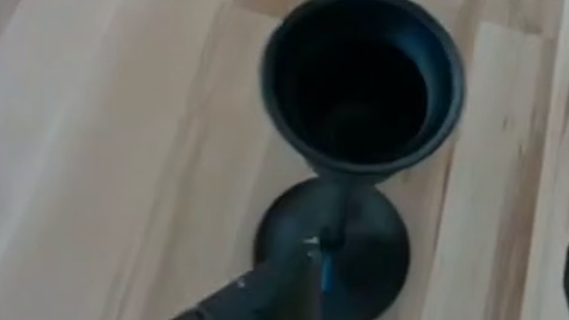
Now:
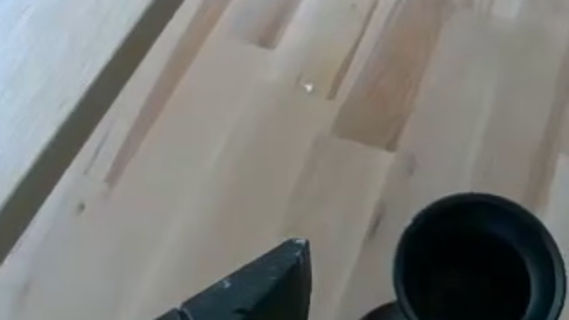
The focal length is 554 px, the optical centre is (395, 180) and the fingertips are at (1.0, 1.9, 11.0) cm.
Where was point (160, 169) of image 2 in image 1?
[36, 51]
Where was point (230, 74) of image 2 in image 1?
out of view
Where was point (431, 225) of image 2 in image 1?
[309, 28]
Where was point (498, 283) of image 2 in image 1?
[396, 100]
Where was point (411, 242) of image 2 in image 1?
[286, 47]
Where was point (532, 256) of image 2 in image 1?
[427, 62]
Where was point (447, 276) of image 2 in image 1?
[344, 108]
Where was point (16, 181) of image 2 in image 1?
out of view
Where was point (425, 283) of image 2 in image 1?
[317, 118]
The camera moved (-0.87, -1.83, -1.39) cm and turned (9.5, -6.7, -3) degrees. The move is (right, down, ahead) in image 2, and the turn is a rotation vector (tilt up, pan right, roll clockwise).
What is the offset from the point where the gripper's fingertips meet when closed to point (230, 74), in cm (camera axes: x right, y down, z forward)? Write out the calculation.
Match in image 1: out of view, so can't triangulate
Depth by eye ≈ 32.8 cm
Right of the camera = (x - centre x) × depth / focal length = (230 - 395) × 32.8 / 554 = -9.8 cm
Down from the camera = (y - centre y) × depth / focal length = (74 - 180) × 32.8 / 554 = -6.3 cm
Offset = (right, down, depth) - fingertips = (-9.8, -6.3, 32.8) - (1.0, 1.9, 11.0) = (-10.8, -8.2, 21.8) cm
Between the fingers? no
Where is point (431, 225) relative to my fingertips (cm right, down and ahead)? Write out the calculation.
Match in image 1: (309, 28)
Lens distortion: small
Corrected for the turn = (309, 28) rotated by (-9.5, 6.7, 3) degrees = (382, 122)
Shift in y = 122 - 225 = -103 px
Pixels from centre = 122 - 180 = -58 px
Depth = (focal length × move down - pixels from centre × move ahead) / shift = (554 × (-1.83) - (-58) × (-1.39)) / (-103) = (-1013.82 - 80.62) / (-103) = -1094.44 / (-103) = 10.6 cm
Right of the camera = (x - centre x) × depth / focal length = (431 - 395) × 10.6 / 554 = 0.7 cm
Down from the camera = (y - centre y) × depth / focal length = (225 - 180) × 10.6 / 554 = 0.9 cm
Offset = (right, down, depth) - fingertips = (0.7, 0.9, 10.6) - (1.0, 1.9, 11.0) = (-0.3, -1.0, -0.4) cm
Between the fingers? maybe
